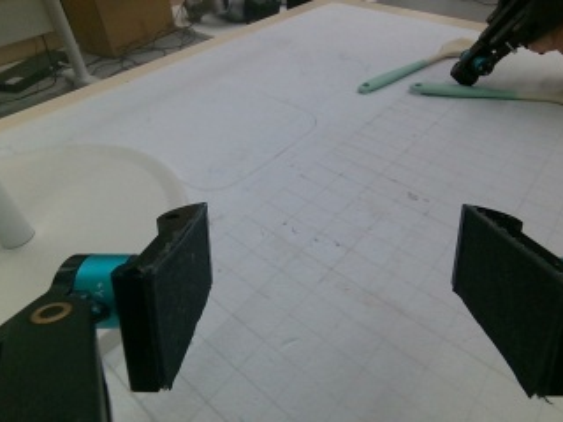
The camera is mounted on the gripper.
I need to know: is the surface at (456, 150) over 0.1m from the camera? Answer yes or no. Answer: yes
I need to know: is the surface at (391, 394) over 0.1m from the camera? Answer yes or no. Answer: yes
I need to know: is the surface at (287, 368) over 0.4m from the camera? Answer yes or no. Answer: no
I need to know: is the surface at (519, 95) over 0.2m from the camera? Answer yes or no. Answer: yes
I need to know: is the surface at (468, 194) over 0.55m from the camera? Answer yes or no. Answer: no
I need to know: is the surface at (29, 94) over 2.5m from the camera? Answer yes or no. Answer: no
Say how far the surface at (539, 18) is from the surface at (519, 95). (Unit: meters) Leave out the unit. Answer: 0.076
